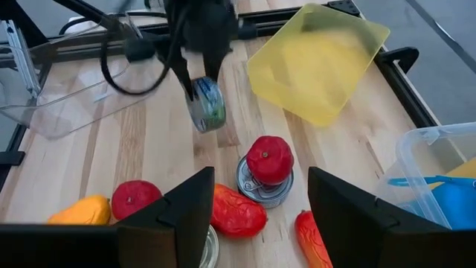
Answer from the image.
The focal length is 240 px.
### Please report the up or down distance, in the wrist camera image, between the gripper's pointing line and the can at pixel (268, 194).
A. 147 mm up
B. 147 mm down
B. 147 mm down

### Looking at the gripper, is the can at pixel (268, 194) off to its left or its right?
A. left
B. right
B. right

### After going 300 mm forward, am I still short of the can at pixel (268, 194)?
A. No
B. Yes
A. No

